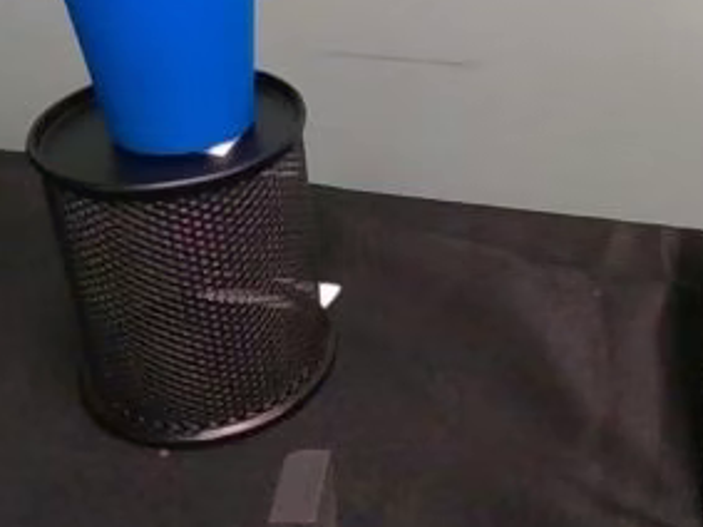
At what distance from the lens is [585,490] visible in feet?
0.97

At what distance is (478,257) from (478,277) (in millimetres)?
14

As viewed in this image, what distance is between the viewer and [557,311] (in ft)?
1.21

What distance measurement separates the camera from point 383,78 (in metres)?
0.73

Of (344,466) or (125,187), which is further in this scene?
(344,466)

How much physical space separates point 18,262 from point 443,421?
20.3 centimetres

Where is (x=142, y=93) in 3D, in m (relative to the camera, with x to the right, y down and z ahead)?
(-0.058, -0.048, 0.280)

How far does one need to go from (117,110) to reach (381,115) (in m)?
0.47

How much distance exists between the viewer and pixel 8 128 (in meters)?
0.89

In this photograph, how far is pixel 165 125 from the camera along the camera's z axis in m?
0.29

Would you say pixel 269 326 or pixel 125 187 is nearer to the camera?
pixel 125 187

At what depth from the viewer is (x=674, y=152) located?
68.0 centimetres

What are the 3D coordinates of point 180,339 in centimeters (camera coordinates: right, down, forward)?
(-5.1, 2.2, 30.6)

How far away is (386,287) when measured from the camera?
39.1 centimetres

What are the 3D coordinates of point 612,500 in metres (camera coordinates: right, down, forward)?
(0.078, 0.071, 0.293)

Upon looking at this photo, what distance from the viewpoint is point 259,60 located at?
75.9cm

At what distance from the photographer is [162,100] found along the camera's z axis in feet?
0.92

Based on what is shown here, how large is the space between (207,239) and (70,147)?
52 mm

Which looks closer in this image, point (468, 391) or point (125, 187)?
point (125, 187)

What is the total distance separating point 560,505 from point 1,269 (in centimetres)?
25.3

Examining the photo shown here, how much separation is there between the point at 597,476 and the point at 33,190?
303 mm

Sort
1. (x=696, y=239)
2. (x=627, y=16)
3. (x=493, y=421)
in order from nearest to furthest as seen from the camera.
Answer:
(x=493, y=421) → (x=696, y=239) → (x=627, y=16)

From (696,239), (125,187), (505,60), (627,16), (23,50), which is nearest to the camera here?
(125,187)
